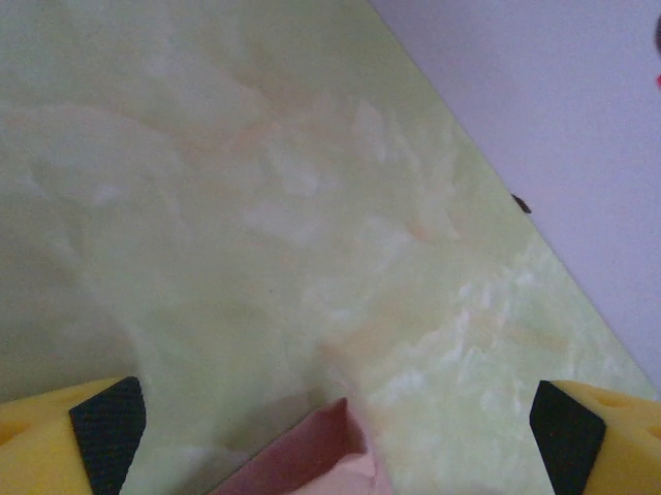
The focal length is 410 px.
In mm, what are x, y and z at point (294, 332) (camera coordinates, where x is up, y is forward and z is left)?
(-26, 124, 11)

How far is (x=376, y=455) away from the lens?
145 millimetres

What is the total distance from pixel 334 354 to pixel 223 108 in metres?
0.08

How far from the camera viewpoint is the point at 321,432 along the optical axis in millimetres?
129

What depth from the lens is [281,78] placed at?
12.0 cm

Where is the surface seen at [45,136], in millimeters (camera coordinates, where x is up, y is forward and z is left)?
(23, 85, 60)

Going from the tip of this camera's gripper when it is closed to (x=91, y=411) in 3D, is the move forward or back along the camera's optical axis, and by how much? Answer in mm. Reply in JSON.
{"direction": "back", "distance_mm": 19}

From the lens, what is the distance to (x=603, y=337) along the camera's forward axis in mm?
275

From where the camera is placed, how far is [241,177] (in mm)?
112

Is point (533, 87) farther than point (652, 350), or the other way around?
point (652, 350)

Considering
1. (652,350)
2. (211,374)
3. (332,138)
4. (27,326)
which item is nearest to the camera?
(27,326)

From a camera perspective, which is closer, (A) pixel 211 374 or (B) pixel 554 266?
(A) pixel 211 374

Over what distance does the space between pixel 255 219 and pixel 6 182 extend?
0.06m

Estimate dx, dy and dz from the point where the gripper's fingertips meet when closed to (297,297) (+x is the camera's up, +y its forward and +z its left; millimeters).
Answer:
(14, 29, 11)

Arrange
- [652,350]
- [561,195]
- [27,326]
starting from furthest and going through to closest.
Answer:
[652,350] > [561,195] > [27,326]

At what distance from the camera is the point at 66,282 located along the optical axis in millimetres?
88

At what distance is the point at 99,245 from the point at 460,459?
167 mm

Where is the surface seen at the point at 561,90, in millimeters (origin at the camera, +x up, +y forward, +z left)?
(55, 140, -80)

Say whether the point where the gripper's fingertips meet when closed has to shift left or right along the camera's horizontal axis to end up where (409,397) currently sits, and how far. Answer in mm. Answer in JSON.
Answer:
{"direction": "right", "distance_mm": 29}

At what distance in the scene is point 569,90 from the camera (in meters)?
0.14

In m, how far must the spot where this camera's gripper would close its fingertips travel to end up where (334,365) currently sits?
0.04

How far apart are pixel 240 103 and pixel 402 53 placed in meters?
0.07

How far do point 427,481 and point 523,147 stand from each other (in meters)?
0.14

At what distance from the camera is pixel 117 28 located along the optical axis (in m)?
0.09

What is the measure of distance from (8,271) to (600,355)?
321mm

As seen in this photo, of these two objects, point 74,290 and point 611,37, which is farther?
point 611,37

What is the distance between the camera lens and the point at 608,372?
0.925 ft
